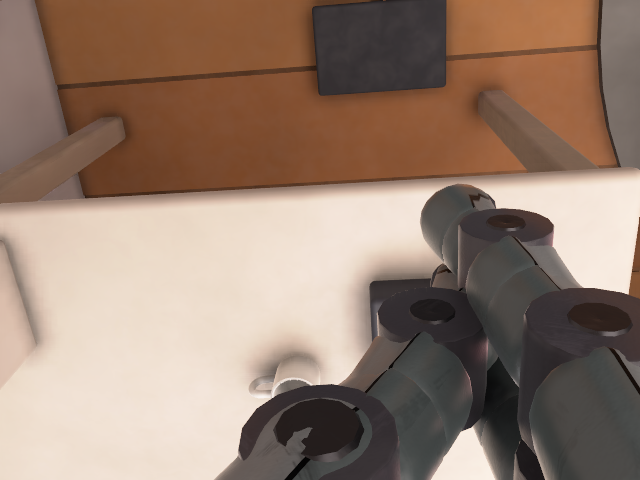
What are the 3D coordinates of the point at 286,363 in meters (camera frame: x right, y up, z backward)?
(-0.048, -0.176, -0.856)

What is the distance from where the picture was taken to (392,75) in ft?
4.577

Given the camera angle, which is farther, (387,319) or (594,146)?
(594,146)

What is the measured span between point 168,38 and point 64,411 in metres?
0.892

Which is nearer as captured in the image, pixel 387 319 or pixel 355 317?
pixel 387 319

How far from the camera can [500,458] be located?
0.093 meters

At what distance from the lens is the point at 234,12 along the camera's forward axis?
4.575 ft

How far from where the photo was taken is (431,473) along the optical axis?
83mm

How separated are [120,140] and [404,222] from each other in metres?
0.964

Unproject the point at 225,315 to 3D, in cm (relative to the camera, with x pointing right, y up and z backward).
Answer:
(-13.4, -10.7, -85.1)

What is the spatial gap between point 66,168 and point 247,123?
1.509 feet

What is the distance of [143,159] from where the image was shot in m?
1.552

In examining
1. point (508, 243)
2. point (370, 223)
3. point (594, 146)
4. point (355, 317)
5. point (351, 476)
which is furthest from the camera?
point (594, 146)

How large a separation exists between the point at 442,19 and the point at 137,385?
0.997m

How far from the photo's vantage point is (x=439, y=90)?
144.0 cm

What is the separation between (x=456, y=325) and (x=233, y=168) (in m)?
1.486

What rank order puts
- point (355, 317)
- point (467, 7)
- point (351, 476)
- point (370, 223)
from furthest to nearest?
point (467, 7) → point (355, 317) → point (370, 223) → point (351, 476)

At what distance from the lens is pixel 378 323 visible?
0.329 feet

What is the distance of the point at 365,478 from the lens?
6.7cm

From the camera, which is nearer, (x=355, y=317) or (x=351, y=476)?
(x=351, y=476)

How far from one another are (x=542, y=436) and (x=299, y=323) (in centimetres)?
79.1

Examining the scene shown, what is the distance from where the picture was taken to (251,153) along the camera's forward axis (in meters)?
1.529

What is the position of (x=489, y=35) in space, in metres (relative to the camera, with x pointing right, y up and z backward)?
(0.391, 0.471, -1.384)
